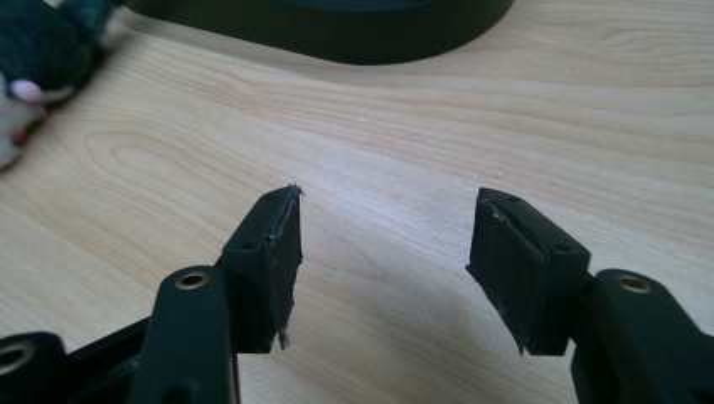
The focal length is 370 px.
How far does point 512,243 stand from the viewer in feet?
0.262

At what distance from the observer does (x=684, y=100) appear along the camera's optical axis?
0.495 feet

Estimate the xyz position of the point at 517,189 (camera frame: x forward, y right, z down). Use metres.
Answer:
(0.141, 0.062, -0.005)

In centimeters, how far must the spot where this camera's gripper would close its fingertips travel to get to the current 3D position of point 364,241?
2.8

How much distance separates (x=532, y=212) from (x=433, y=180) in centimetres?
6.6

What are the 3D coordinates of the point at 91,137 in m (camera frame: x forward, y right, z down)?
(0.191, -0.139, -0.034)

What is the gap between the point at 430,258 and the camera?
5.20 inches

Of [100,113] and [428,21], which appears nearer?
[428,21]

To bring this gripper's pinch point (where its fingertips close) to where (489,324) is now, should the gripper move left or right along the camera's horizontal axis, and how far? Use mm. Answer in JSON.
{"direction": "right", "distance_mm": 34}

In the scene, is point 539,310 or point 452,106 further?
point 452,106

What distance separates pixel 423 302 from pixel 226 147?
11.5 cm

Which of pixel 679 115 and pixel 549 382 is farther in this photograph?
pixel 679 115

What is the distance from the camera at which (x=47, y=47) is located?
0.623ft

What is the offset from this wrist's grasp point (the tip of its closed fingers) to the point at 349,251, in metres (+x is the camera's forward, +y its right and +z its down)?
(0.026, -0.011, 0.012)

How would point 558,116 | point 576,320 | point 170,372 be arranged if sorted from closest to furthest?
1. point 170,372
2. point 576,320
3. point 558,116

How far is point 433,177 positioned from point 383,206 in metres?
0.024

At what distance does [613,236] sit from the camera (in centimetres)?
12.7

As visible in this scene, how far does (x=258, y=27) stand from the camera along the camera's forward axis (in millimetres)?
199

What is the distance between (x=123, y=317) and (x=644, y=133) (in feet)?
0.706

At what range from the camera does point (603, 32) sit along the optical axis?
177mm

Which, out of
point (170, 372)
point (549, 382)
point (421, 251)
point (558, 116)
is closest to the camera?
point (170, 372)

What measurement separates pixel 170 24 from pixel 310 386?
23.5cm

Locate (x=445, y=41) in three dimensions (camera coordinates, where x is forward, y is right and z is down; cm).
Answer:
(17.9, 4.4, -7.9)

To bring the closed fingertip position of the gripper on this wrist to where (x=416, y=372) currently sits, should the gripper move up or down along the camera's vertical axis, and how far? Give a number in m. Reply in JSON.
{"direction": "down", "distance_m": 0.047}

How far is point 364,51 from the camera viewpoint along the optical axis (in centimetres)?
18.1

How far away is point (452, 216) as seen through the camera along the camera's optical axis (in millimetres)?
139

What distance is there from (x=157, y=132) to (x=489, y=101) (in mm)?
163
